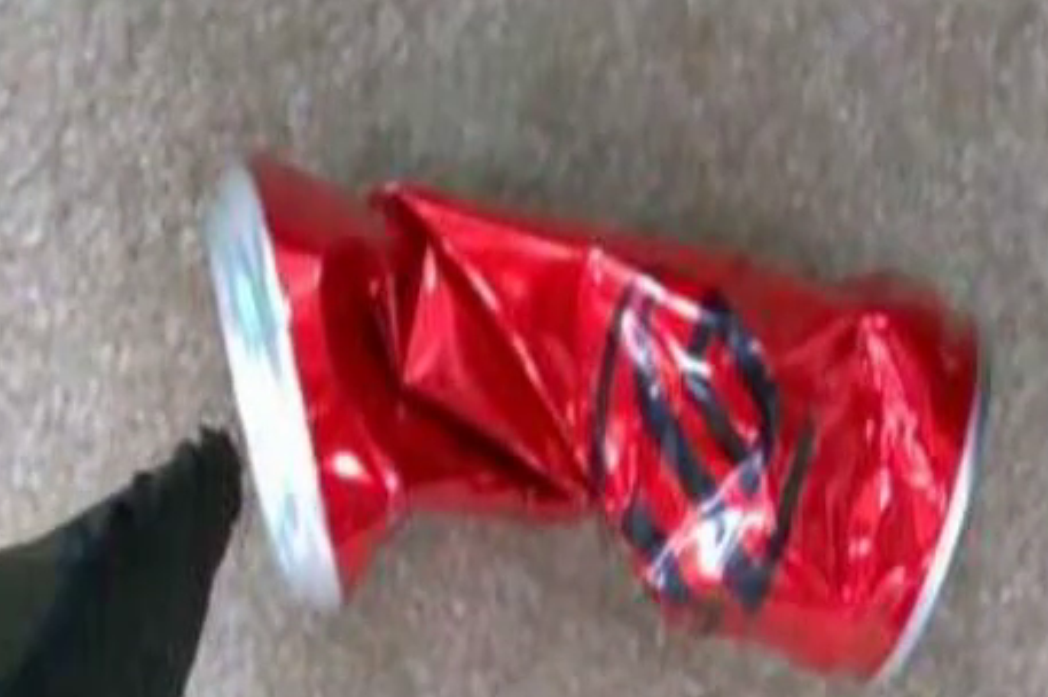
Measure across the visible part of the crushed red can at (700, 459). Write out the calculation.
Actual size ≈ 11.0 cm
Edge pixels: (227, 368), (970, 512)
Size in the image = √((970 - 227)² + (512 - 368)²) = 757 px
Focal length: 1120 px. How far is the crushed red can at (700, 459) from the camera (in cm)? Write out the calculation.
Distance = focal length × actual size / size in the image = 1120 × 11.0 / 757 = 16.3 cm
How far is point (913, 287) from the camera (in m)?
0.224
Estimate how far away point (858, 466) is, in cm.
16.9
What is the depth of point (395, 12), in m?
0.205
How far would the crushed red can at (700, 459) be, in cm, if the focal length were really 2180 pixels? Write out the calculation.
Distance = focal length × actual size / size in the image = 2180 × 11.0 / 757 = 31.7 cm
